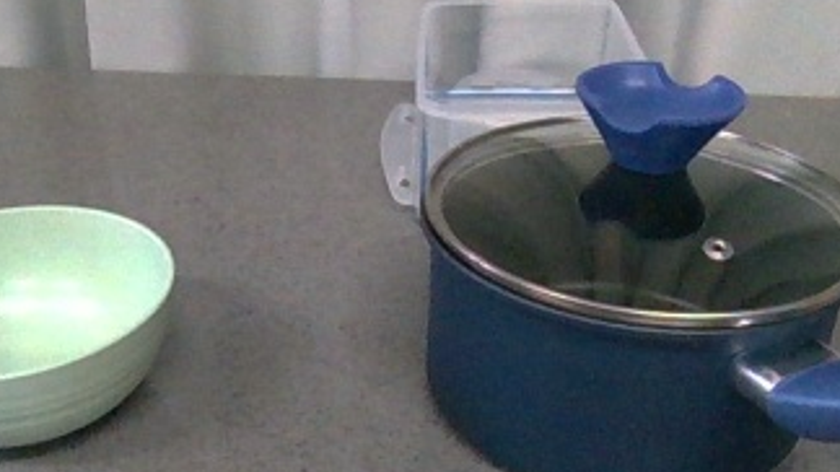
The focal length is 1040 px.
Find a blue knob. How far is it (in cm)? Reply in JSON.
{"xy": [654, 120], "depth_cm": 36.2}
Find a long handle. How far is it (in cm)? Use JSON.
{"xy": [828, 398], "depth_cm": 30.3}
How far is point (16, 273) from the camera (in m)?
0.466
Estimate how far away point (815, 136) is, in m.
0.683
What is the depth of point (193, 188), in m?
0.614
